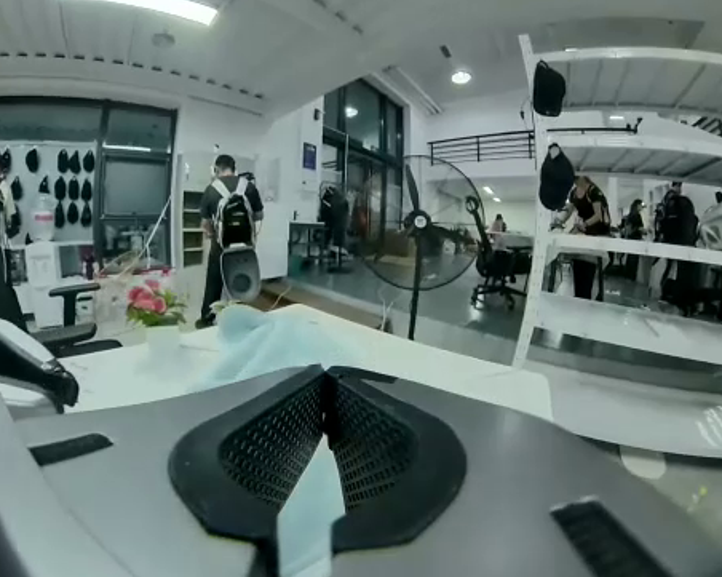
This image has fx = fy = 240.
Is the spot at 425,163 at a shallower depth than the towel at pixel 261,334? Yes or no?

no

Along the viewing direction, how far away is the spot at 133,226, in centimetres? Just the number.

208.4

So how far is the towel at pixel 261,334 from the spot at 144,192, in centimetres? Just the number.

310.2

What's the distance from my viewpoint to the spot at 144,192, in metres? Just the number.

2.093

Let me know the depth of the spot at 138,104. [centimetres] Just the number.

166.9

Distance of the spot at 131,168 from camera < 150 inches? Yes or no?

yes

